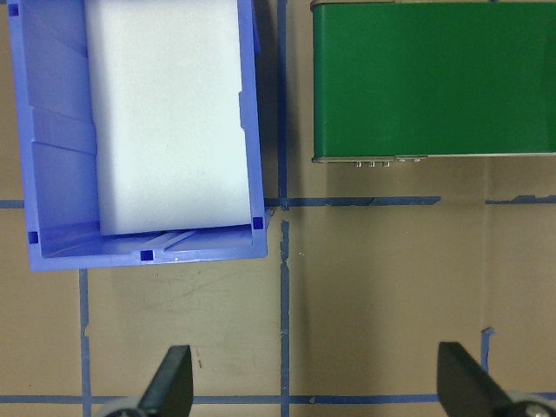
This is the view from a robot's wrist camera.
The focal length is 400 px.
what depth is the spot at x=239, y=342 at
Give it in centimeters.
48.2 cm
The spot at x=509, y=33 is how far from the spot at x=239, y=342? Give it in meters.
0.439 m
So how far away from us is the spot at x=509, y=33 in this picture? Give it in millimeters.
391 mm
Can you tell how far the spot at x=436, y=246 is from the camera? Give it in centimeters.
47.1 cm
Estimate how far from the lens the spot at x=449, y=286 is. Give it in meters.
0.474 m
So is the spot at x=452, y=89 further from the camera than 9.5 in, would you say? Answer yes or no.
yes
